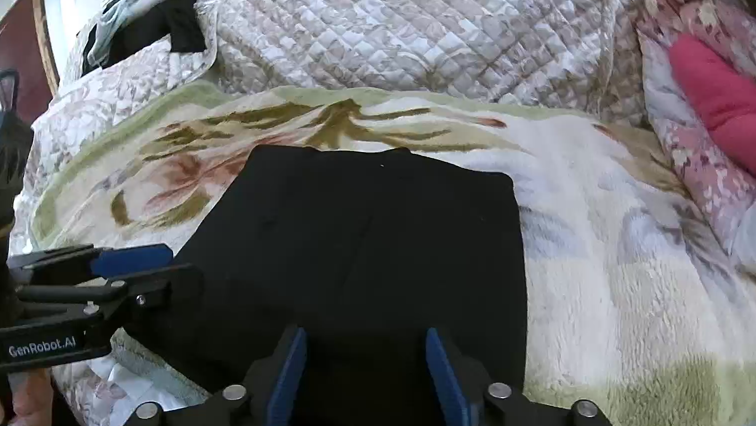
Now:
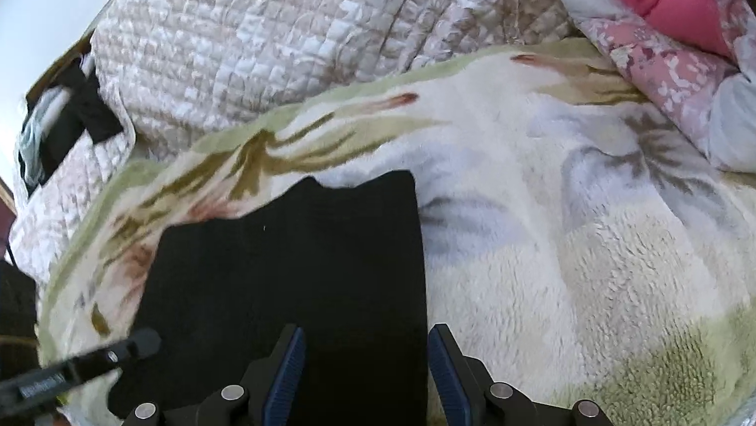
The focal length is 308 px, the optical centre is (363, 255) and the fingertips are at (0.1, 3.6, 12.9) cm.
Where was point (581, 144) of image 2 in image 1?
[641, 206]
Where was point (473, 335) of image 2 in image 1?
[546, 315]
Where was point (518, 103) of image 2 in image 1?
[594, 160]
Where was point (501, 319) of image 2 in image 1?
[570, 308]
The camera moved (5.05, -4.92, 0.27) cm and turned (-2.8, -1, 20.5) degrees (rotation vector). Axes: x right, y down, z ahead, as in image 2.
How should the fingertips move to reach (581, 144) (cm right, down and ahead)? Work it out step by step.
In image 1: (641, 206)
Lens distortion: too large to triangulate
Estimated depth ~ 15.6 cm
Right of the camera ~ 14.5 cm
Down from the camera ~ -7.3 cm
Offset = (right, down, depth) - fingertips = (14.5, -7.3, 15.6) - (0.1, 3.6, 12.9) = (14.4, -10.9, 2.7) cm
Would the fingertips close on that exact spot? no
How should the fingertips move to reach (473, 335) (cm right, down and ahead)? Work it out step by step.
In image 1: (546, 315)
Lens distortion: too large to triangulate
Estimated depth ~ 13.5 cm
Right of the camera ~ 5.2 cm
Down from the camera ~ 3.8 cm
Offset = (right, down, depth) - fingertips = (5.2, 3.8, 13.5) - (0.1, 3.6, 12.9) = (5.1, 0.2, 0.6) cm
Would the fingertips close on that exact spot? no
